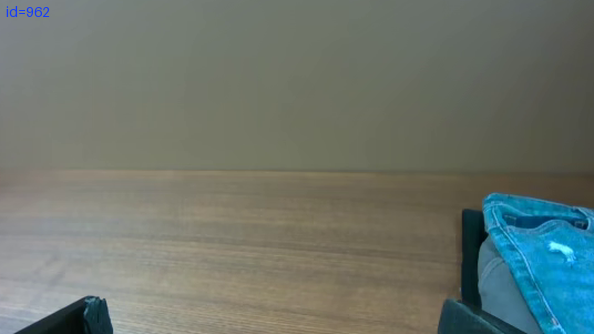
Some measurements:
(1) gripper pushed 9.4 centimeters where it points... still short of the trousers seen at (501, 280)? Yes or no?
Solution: yes
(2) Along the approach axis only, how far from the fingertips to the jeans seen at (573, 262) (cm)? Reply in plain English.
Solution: Looks like 18.4 centimeters.
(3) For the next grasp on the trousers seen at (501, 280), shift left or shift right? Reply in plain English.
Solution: Right!
